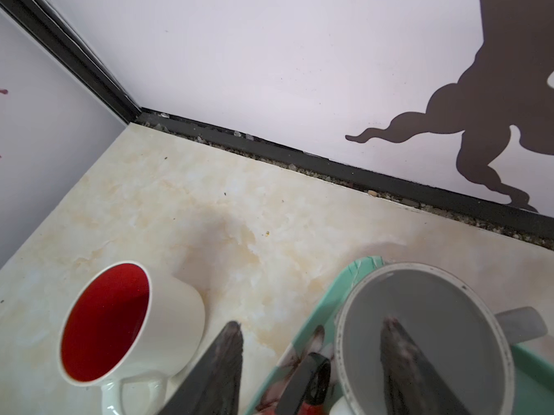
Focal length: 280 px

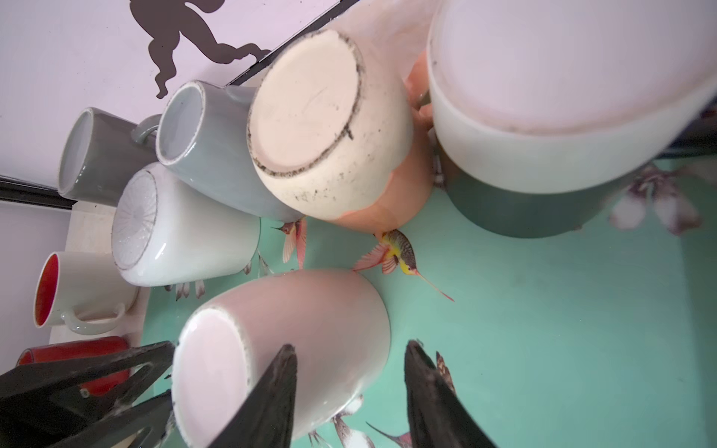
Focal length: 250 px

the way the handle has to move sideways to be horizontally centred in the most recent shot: right.
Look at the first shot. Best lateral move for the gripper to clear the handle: right.
